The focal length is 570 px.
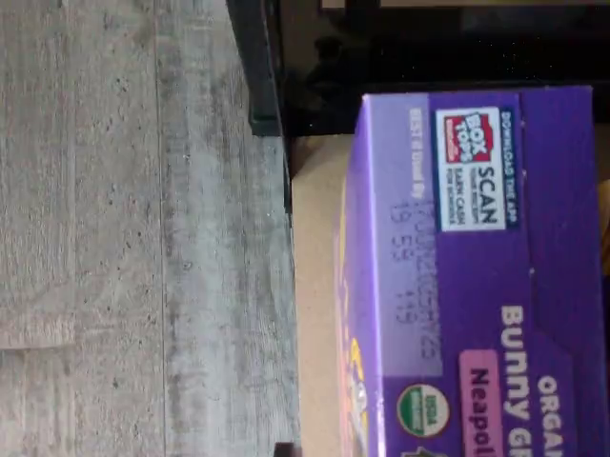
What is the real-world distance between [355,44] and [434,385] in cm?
16.0

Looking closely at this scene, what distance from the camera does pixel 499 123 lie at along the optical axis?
115 mm

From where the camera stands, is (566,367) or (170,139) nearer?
(566,367)

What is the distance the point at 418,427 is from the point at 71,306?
1.057 feet

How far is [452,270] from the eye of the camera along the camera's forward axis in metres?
0.112

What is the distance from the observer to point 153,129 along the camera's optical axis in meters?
0.395

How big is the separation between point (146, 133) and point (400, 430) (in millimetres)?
332

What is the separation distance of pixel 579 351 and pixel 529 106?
0.049 metres

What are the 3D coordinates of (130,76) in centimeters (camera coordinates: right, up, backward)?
(-12.7, 11.2, -40.0)

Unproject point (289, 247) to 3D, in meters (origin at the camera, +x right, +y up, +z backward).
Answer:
(-0.016, -0.006, -0.389)

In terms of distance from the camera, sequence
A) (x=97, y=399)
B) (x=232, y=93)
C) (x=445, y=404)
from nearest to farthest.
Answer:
(x=445, y=404) < (x=97, y=399) < (x=232, y=93)

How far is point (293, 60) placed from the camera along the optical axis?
0.797 ft

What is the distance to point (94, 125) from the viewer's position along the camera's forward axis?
0.394 metres

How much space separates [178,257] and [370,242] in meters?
0.288

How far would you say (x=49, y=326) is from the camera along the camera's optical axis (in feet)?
1.235

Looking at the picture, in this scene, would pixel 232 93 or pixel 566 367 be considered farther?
pixel 232 93

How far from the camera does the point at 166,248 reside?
15.17 inches

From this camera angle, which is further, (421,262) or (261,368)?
(261,368)

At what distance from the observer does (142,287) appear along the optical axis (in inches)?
15.02

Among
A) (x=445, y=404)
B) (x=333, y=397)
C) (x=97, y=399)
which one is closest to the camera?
(x=445, y=404)

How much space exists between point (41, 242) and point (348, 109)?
228 mm

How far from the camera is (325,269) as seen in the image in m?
0.314

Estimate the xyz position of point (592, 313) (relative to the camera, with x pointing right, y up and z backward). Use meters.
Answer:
(0.054, -0.015, -0.112)
